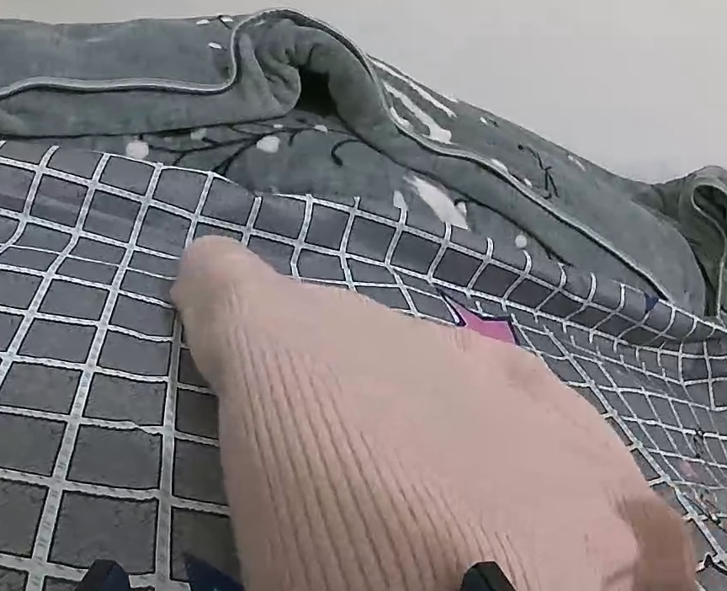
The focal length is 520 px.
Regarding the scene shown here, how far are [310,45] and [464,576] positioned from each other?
1.466 feet

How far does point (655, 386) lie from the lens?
52.6cm

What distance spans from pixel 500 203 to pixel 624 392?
22.1cm

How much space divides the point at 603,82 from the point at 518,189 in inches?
21.28

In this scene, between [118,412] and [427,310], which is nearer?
[118,412]

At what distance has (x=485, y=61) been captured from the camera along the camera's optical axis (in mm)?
817

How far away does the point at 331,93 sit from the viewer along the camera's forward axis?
472mm

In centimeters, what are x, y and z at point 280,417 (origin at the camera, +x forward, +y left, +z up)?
(15.3, 2.5, -3.7)

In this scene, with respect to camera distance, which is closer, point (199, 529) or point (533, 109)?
point (199, 529)

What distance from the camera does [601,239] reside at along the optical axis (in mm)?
546

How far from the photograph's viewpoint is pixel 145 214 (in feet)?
1.197

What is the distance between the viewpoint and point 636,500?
187 mm

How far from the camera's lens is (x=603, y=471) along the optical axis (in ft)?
0.665

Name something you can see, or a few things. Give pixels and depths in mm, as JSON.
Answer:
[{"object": "grey-green blanket", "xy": [103, 66], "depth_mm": 395}, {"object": "pink ribbed knit garment", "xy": [389, 504], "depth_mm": 127}]

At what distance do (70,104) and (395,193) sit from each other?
11.47 inches

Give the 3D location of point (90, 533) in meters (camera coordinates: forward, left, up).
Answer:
(0.143, 0.092, -0.077)

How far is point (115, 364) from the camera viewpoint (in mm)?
233

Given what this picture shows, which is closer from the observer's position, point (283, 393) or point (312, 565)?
point (312, 565)
